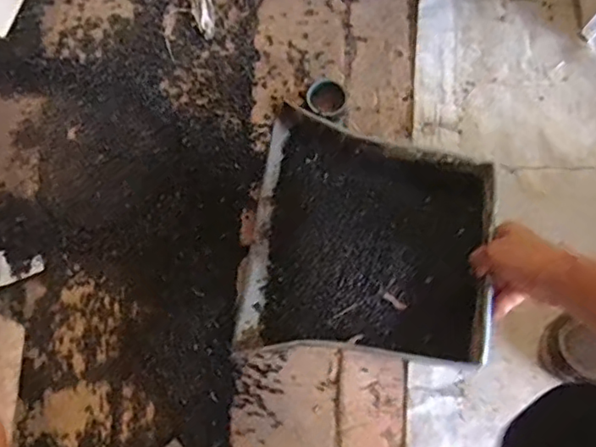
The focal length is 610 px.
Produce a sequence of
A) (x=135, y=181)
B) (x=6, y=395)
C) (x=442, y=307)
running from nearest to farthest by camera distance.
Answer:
(x=6, y=395) → (x=442, y=307) → (x=135, y=181)

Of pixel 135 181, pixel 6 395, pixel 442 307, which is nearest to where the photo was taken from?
pixel 6 395

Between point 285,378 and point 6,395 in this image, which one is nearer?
point 6,395

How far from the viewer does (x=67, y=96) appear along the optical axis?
70.8cm

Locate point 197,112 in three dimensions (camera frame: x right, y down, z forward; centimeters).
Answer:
(-11.8, -13.1, 71.5)

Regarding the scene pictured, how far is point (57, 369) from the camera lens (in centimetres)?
63.3

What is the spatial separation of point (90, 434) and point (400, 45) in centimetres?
56.3

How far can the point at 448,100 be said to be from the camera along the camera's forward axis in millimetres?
720

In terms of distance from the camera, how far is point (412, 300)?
1.949 feet

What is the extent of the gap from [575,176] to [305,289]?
341mm

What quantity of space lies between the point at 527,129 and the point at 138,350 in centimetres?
50.7

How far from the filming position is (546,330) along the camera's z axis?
62.4cm

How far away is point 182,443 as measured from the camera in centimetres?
61.0

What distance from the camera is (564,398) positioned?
0.434 m

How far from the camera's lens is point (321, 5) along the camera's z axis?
29.72 inches

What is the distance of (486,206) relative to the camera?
0.601 meters

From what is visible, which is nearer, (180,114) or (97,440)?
(97,440)

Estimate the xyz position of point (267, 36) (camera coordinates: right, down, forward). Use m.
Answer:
(-0.037, -0.228, 0.740)

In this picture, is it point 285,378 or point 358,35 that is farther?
point 358,35

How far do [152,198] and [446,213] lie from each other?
32.2 centimetres

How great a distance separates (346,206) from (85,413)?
0.342 metres

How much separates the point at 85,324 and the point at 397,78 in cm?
45.5

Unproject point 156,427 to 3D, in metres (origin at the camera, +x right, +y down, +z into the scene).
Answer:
(-0.145, 0.209, 0.618)
